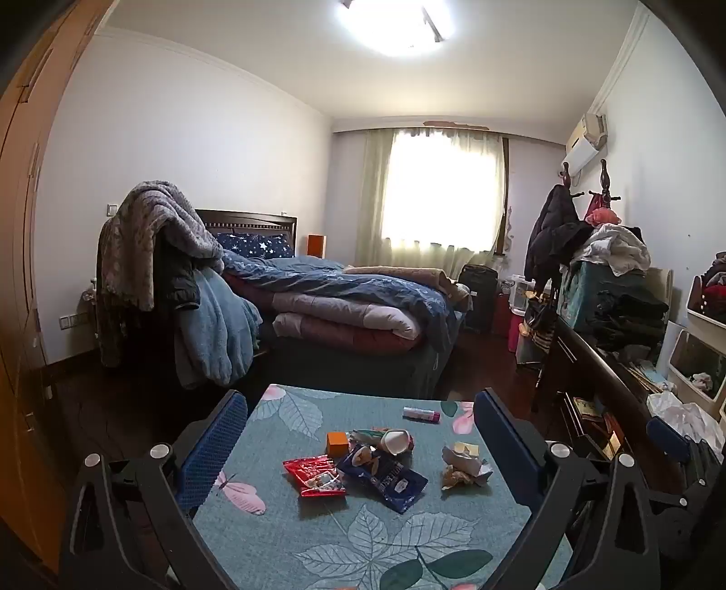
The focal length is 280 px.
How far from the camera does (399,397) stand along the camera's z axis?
2.926 feet

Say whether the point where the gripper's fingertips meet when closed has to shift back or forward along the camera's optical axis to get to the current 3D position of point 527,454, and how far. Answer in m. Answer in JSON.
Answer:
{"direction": "back", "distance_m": 0.059}

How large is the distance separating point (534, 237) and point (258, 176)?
2.629 metres

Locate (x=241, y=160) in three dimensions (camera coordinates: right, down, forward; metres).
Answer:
(-1.161, -1.503, 2.296)

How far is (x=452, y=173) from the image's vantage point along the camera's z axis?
297.1cm

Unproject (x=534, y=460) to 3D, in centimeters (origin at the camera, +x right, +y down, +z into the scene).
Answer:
(5.7, 4.8, 6.8)

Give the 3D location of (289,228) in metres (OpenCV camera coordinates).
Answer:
(-0.828, -0.995, 3.162)

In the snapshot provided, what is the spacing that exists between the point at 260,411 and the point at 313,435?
0.139m

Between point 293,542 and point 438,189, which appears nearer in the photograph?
point 293,542

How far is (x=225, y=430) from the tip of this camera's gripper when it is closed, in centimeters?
6.5

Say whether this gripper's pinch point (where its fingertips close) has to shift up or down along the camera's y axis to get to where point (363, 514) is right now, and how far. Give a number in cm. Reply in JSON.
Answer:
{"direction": "down", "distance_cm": 26.8}

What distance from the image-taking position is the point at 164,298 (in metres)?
0.630

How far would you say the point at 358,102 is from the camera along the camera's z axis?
107.35 inches

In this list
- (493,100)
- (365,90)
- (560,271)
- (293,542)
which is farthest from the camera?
(365,90)

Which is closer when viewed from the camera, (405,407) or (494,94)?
(405,407)

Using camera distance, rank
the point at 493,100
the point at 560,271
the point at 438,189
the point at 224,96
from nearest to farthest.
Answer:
the point at 560,271 → the point at 224,96 → the point at 493,100 → the point at 438,189

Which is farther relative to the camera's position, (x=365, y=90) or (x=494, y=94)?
(x=365, y=90)

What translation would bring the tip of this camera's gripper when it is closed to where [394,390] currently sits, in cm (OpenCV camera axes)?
(12.0, 22.7, 76.3)

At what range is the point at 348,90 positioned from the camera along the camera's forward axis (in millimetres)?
2417

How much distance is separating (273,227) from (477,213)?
2.385 metres

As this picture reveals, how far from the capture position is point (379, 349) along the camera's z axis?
2.912 ft

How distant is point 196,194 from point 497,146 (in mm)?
3340

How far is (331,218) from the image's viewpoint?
374.6cm

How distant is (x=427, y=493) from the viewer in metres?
0.381

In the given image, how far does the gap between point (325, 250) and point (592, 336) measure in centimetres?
345.4

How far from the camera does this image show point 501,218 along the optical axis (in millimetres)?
2843

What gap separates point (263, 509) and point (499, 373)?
2.138 meters
